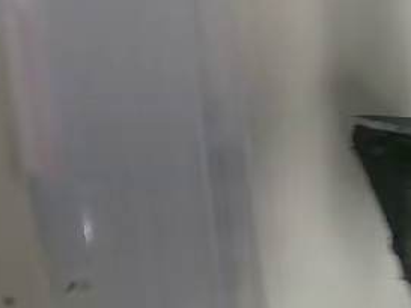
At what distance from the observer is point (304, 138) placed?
4.42 inches

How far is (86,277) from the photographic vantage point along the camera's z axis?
0.092m

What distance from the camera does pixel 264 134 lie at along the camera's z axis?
0.367 ft

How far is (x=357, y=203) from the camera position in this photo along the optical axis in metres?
0.112

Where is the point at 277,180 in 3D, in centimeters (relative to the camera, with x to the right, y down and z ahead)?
(1.3, 0.5, 11.2)

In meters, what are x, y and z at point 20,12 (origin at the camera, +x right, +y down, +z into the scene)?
(-0.028, -0.022, 0.088)

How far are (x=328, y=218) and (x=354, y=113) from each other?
0.019 meters

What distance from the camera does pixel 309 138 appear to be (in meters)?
0.112

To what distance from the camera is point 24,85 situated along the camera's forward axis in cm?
9.0

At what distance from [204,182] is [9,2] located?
0.135 feet

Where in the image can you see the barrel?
(128, 233)

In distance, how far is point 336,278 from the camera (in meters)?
0.110

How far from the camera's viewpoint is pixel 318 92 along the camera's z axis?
11.3 centimetres
